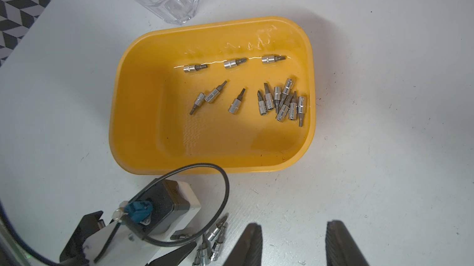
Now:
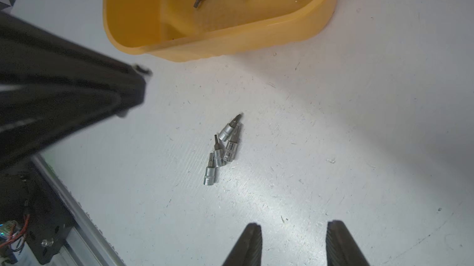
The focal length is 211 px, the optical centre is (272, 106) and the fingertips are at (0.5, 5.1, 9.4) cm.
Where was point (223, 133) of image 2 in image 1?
[210, 234]
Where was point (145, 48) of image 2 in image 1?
[147, 173]
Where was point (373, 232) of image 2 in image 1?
out of view
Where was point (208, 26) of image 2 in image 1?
[201, 135]
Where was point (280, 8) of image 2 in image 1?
[264, 128]
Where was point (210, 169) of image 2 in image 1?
out of view
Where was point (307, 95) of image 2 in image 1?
[284, 203]
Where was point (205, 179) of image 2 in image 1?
out of view
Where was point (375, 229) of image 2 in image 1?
out of view
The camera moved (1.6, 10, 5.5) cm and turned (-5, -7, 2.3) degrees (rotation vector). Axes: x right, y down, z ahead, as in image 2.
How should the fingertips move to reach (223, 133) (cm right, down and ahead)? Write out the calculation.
In image 1: (210, 234)
Lens distortion: small, but non-square pixels can throw off triangulation
Estimated depth ≈ 22.4 cm
Right of the camera = (x - centre x) * depth / focal length = (223 - 272) * 22.4 / 211 = -5.2 cm
Down from the camera = (y - centre y) * depth / focal length = (133 - 106) * 22.4 / 211 = 2.9 cm
Offset = (right, down, depth) - fingertips = (-5.2, 2.9, 22.4) - (0.5, 5.1, 9.4) = (-5.7, -2.2, 13.0) cm
Would the fingertips close on that exact spot? no
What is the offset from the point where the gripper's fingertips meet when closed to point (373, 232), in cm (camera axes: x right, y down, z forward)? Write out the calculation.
In image 1: out of view, so can't triangulate
Estimated depth ≈ 18.3 cm
Right of the camera ≈ 8.7 cm
Down from the camera ≈ 10.2 cm
Offset = (right, down, depth) - fingertips = (8.7, 10.2, 18.3) - (0.5, 5.1, 9.4) = (8.2, 5.1, 8.9) cm
Would the fingertips close on that exact spot? no
